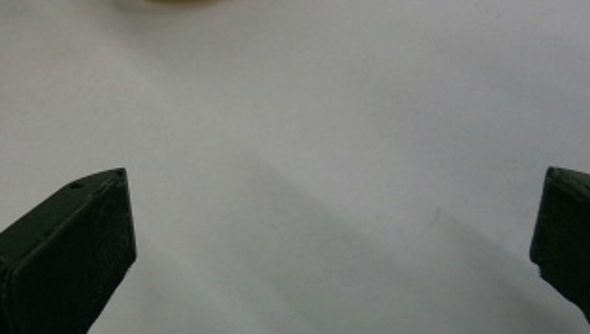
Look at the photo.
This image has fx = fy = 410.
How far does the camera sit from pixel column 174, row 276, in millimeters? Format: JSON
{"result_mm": 128}
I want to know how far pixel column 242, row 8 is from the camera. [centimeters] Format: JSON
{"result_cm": 17.9}
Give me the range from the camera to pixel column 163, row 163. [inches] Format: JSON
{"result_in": 5.8}
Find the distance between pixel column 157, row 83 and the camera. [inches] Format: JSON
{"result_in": 6.5}
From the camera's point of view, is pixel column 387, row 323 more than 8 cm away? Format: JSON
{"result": true}
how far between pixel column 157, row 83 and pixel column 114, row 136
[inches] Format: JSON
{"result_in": 1.1}
